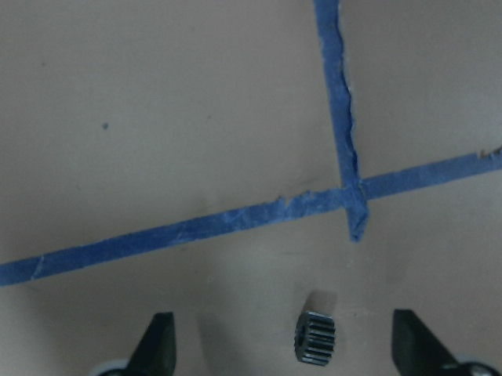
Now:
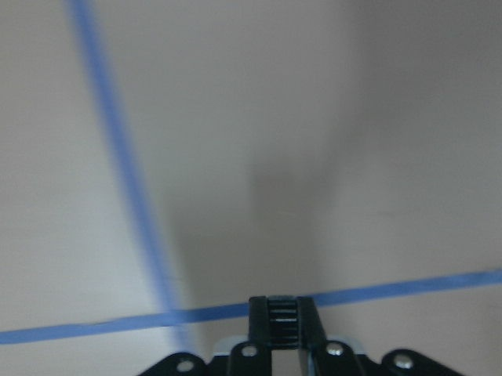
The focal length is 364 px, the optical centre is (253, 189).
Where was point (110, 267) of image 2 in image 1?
out of view
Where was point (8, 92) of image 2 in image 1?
out of view
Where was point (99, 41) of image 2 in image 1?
out of view
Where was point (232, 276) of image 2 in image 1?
out of view
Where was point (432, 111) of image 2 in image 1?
out of view
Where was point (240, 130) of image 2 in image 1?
out of view
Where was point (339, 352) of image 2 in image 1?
on the gripper
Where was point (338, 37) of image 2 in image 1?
out of view
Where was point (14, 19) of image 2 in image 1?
out of view
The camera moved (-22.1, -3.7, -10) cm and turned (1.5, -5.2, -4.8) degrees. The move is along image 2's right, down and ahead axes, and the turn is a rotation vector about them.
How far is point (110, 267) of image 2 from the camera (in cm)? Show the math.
In image 1: out of view, so can't triangulate
Depth by eye ≈ 27.3 cm
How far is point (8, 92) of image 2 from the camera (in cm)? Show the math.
In image 1: out of view, so can't triangulate
Depth by eye ≈ 24.7 cm
